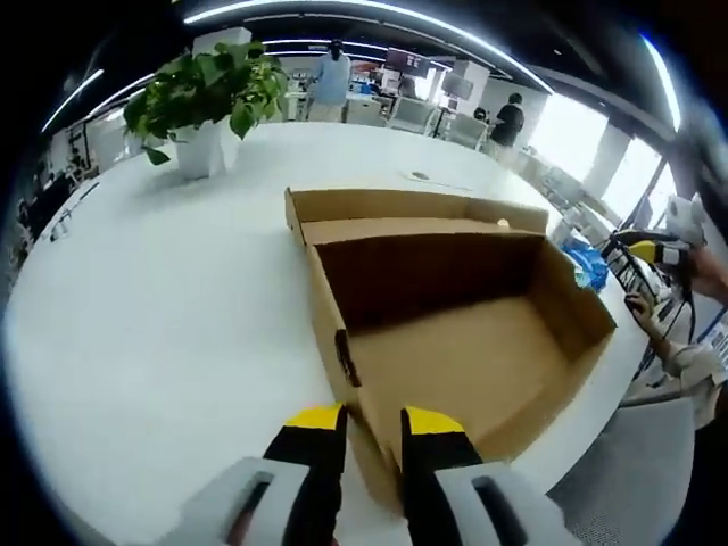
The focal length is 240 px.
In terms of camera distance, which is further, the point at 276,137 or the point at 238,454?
the point at 276,137

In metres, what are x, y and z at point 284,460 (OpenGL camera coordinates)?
(-0.029, -0.053, -0.060)

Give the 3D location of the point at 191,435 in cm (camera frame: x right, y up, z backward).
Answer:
(-14.1, -10.7, -12.0)

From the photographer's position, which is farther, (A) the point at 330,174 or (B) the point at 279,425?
(A) the point at 330,174

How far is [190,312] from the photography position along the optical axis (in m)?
0.185

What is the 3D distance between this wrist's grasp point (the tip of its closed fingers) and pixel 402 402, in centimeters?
5.0

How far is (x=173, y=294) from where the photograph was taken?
0.191 metres

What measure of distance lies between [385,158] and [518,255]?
0.441 m

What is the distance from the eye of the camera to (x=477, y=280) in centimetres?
23.8

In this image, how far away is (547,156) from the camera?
2905mm

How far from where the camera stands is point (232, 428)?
136mm

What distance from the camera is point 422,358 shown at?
18.7 cm

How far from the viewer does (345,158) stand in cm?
48.7

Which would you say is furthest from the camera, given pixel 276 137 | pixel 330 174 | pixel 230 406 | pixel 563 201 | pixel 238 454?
pixel 563 201

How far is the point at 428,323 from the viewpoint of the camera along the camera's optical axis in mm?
211

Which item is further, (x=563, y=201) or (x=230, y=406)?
(x=563, y=201)

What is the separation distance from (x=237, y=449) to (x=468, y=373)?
193 millimetres

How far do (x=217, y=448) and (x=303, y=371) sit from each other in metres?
0.098

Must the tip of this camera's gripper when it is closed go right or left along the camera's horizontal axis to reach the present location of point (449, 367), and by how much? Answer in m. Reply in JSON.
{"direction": "right", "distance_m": 0.064}

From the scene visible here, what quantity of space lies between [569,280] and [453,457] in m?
0.275

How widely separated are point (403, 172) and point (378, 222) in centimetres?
28.3

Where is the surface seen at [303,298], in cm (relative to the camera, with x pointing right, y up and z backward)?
(-6.9, -0.2, -22.4)

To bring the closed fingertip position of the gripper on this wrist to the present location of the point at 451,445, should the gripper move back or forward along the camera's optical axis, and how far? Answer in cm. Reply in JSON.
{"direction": "back", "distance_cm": 5.3}

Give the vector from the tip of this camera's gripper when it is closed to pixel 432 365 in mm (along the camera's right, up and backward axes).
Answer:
(49, -6, -60)

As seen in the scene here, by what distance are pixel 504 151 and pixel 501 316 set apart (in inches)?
133.27

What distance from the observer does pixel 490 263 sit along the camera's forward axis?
0.756ft

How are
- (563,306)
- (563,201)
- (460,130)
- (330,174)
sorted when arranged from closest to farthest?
(563,306), (330,174), (563,201), (460,130)
